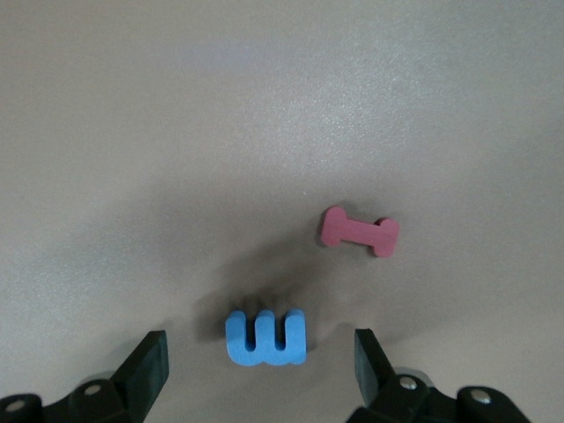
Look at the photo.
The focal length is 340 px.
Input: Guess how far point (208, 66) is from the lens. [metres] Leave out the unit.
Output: 0.149
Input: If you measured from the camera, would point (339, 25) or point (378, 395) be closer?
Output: point (378, 395)
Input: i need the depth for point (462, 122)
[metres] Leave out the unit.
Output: 0.149
